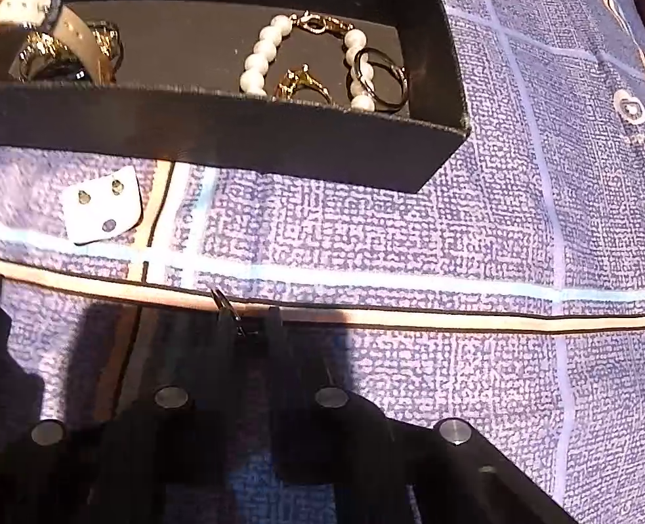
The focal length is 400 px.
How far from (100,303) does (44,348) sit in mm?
26

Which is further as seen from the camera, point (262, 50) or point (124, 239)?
point (262, 50)

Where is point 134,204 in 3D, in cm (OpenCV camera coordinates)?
(-6.5, -1.9, 12.8)

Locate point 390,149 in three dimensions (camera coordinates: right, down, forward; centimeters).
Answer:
(2.2, -3.5, 12.4)

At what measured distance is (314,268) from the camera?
13.6 centimetres

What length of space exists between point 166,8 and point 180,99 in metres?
0.097

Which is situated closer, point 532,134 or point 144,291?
point 144,291

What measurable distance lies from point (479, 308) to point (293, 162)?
8.6cm

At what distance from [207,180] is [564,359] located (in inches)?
6.29

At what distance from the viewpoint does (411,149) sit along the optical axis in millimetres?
123

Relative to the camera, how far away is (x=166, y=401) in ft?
0.257

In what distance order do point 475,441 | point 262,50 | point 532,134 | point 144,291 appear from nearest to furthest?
point 475,441 < point 144,291 < point 262,50 < point 532,134

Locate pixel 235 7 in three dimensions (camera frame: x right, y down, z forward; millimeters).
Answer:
(-37, -121, 162)

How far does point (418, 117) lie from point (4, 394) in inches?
7.34

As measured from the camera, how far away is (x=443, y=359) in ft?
0.441

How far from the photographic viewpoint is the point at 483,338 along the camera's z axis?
13.9cm

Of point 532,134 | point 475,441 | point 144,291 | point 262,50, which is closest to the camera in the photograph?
point 475,441

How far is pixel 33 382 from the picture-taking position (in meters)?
0.104

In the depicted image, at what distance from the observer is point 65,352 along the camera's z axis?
0.361 ft

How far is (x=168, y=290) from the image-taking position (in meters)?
0.125

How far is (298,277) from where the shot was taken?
0.135 metres

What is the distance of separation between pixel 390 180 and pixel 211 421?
103 mm
